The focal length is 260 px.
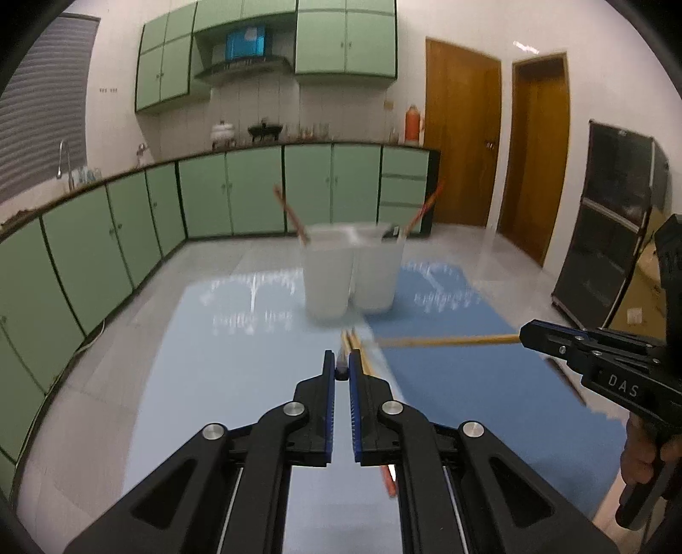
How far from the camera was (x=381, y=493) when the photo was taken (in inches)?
7.10

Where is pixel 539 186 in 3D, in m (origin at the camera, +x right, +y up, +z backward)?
(1.922, 0.997, -1.836)

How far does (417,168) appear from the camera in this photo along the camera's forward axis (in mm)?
1782

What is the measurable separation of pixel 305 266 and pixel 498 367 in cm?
30.7

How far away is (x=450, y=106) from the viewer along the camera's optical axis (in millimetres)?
1907

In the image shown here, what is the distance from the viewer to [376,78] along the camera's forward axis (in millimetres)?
1534

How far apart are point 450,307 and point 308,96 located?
2343mm

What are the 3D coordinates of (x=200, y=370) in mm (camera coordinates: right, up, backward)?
(-184, -105, -295)

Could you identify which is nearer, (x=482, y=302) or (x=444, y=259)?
(x=482, y=302)

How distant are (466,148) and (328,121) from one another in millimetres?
1399

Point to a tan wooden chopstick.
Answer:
(448, 341)

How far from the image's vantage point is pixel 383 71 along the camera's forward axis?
143.9 cm

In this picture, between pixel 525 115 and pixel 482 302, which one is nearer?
pixel 482 302

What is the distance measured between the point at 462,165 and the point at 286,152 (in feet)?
5.73

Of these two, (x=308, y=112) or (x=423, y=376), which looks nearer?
(x=423, y=376)

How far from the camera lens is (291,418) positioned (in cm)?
7.2

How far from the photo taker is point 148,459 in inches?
6.91

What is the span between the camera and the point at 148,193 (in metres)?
1.38
